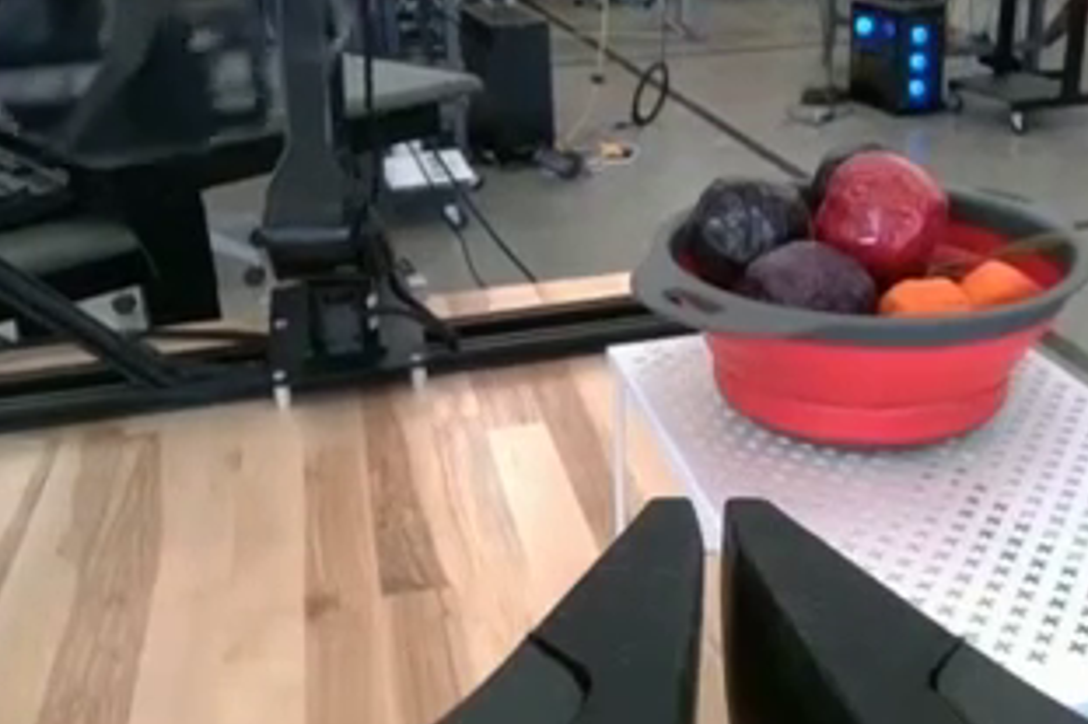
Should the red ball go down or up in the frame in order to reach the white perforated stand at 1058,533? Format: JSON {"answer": "down"}
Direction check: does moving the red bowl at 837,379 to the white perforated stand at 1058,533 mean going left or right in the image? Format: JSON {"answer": "right"}
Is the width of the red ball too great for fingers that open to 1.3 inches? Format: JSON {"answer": true}
